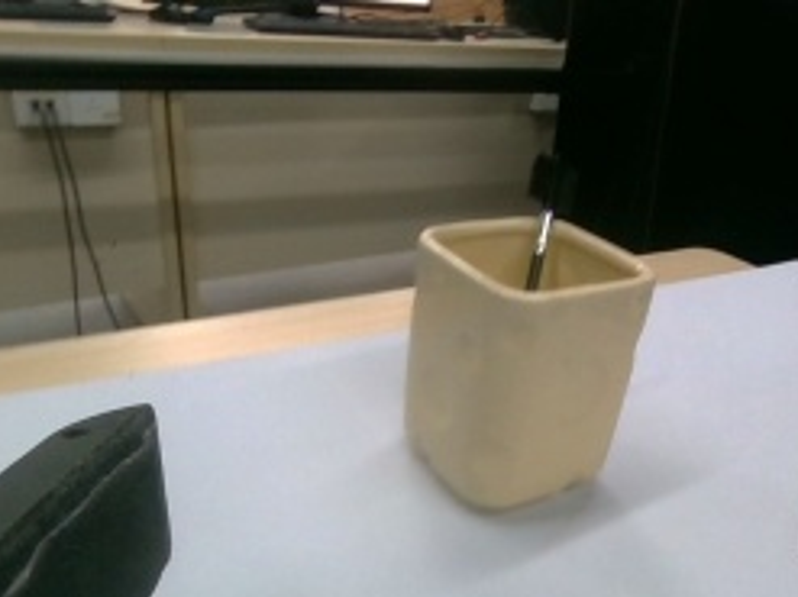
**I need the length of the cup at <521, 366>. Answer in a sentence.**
At full length, the cup at <521, 366> measures close to 134 millimeters.

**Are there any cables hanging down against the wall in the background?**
Yes, dark cables hang down from an outlet on the wall.

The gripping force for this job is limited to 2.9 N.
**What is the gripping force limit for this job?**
2.9 N

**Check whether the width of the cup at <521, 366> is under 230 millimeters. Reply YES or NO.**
YES.

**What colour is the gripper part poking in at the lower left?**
It is a dark grey, almost black.

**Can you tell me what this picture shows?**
A squarish container with a thin, dark and shiny stick-like object in it stands on a pale surface, with a desk and a wall outlet in the background.

